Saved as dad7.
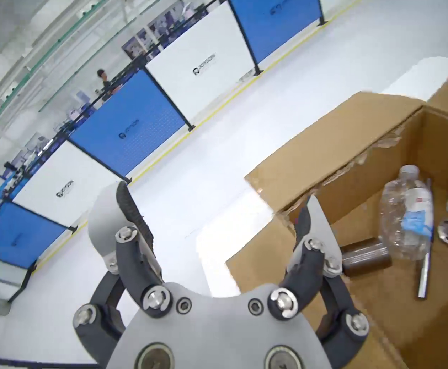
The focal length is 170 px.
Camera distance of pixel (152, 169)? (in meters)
2.63

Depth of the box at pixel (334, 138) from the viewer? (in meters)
0.31

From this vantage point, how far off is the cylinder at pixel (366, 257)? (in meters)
0.28

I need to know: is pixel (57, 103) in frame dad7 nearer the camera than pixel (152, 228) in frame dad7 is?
nope

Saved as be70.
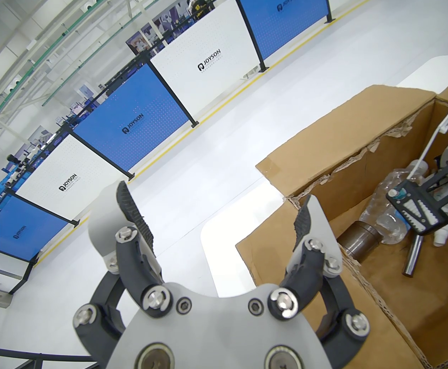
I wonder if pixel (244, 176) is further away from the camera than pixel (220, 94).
nope

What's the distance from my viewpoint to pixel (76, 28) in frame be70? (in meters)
5.14

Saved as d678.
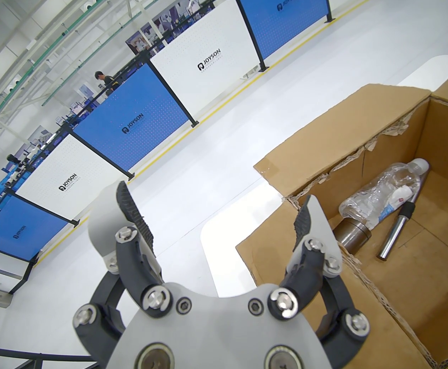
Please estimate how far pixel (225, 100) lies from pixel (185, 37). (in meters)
0.99

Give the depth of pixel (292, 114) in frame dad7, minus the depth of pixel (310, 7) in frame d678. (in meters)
-0.75

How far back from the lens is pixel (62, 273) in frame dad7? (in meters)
2.10

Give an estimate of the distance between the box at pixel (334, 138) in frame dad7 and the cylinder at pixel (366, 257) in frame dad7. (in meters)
0.21

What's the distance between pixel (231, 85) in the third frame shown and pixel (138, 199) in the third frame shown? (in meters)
2.27

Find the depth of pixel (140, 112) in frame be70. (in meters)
2.41

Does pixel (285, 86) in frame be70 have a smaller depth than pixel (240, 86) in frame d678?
yep

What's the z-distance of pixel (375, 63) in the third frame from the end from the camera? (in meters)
1.61

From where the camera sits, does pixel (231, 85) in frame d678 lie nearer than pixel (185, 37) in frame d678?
nope

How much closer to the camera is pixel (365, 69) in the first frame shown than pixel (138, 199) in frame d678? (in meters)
0.59

